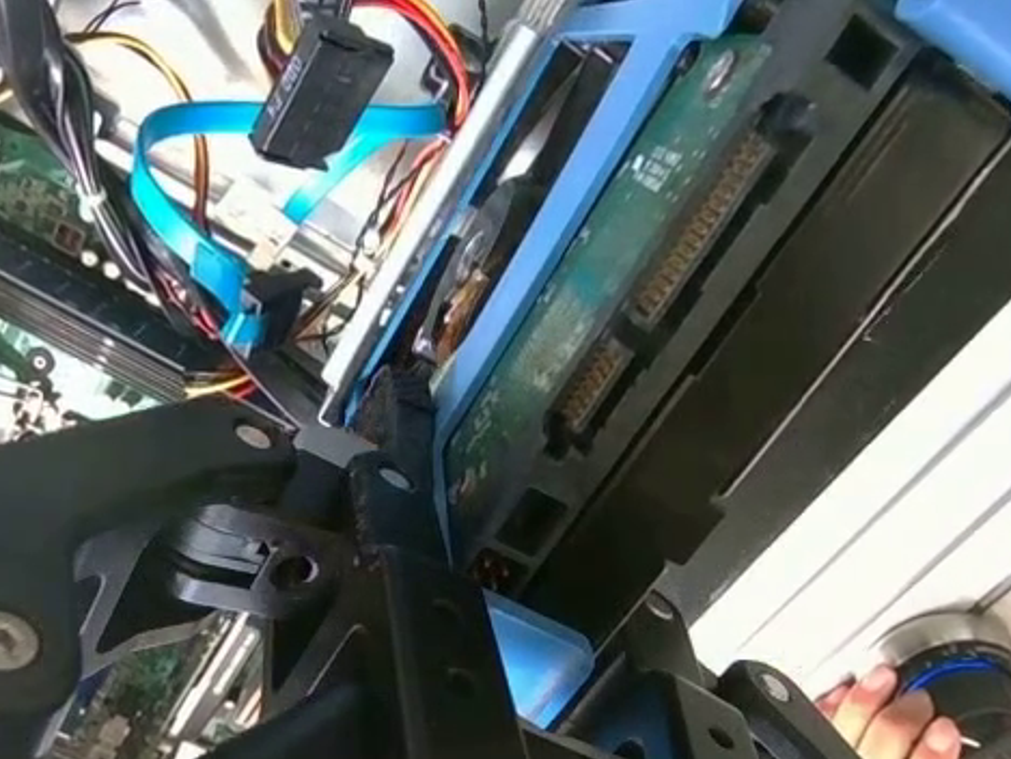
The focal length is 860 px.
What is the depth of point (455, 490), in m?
0.130
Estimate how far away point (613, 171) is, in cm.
11.8
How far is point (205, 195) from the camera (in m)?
0.290
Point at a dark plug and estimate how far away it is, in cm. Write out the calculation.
Location: (326, 91)
Endpoints: (279, 75), (359, 117)
Size in pixels = √((359 − 279)² + (117 − 75)²) = 90 px
Physical size ≈ 1.5 cm
Distance = focal length × physical size ÷ size in pixels = 860 × 1.5 ÷ 90 = 14.3 cm
